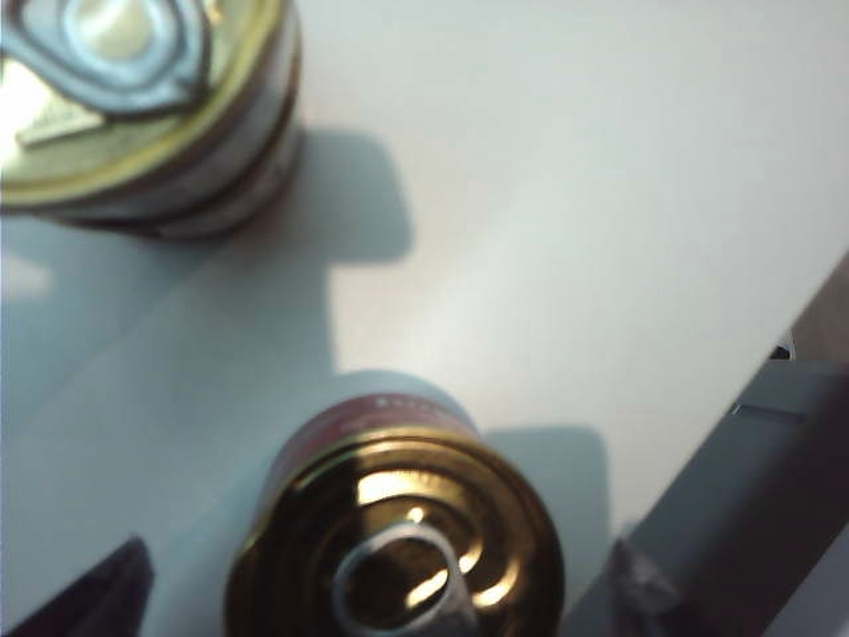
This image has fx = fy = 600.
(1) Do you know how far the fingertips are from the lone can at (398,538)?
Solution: 0.5 cm in a straight line.
